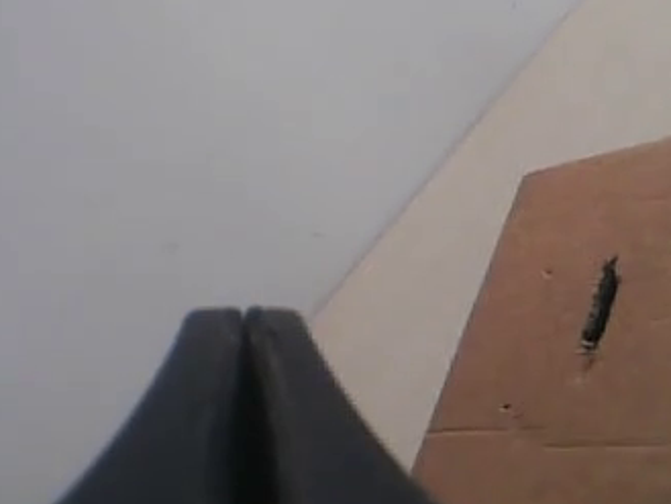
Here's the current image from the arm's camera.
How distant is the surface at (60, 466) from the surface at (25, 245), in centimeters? About 15.2 cm.
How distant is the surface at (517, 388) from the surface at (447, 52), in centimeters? About 42.3 cm.
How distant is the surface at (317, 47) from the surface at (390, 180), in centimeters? About 12.0 cm.
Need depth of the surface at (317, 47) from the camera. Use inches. About 28.1 in.
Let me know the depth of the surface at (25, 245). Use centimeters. About 63.9 cm.
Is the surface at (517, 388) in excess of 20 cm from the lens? Yes.
